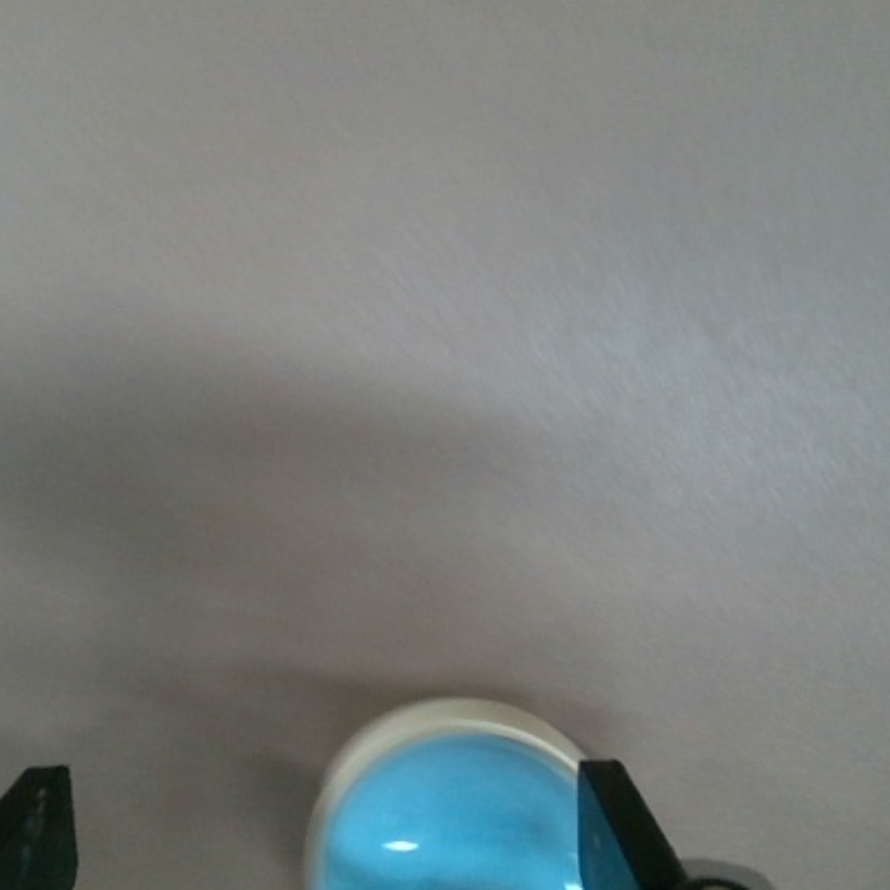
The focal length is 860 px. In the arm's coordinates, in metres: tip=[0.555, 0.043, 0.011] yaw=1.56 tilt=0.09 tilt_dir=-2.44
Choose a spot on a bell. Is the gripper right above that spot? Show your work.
Bell: at (448, 862)
Going straight down, the gripper lands at: (325, 778)
Error right in the image ≈ 0.023 m
Error up in the image ≈ -0.009 m
Image right, in the arm's axes = (cos(yaw), sin(yaw)) = (cos(1.56), sin(1.56)) = (0.011, 1.000)
Image up, in the arm's axes = (-sin(yaw), cos(yaw)) = (-1.000, 0.011)
Move = error right * image right + error up * image up = 0.023 * (0.011, 1.000) + (-0.009) * (-1.000, 0.011) = (0.009, 0.023) m
New position = tip + move = (0.555, 0.043) + (0.009, 0.023) = (0.564, 0.066) m
Distance to move = sqrt(0.009^2 + 0.023^2) = 0.025 m
Lined up (within 0.02 m)? 0.025 >= 0.02, so no
